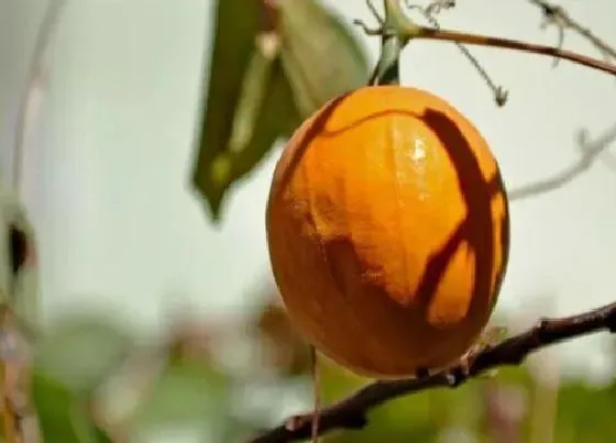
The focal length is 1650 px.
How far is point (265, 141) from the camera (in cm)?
47.8
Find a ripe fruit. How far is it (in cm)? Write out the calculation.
Pixel: (387, 231)
Endpoints: (381, 86), (396, 376)
Size in the image = √((396 - 381)² + (376 - 86)²) = 290 px
True size ≈ 5.9 cm
Depth = focal length · true size / size in the image = 1650 · 5.9 / 290 = 33.6 cm
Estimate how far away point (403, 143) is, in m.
0.335
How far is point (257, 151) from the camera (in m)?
0.479
